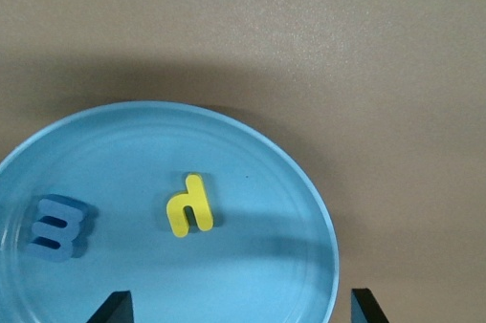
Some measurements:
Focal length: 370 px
gripper needs to avoid the yellow letter — move left or right?
right

Gripper fingertips to the blue plate @ column 233, row 299, straight line: more than 15 cm? Yes or no?
no

Tell me whether the blue plate @ column 233, row 299 needs to go down or up in the image to reach the yellow letter.
up

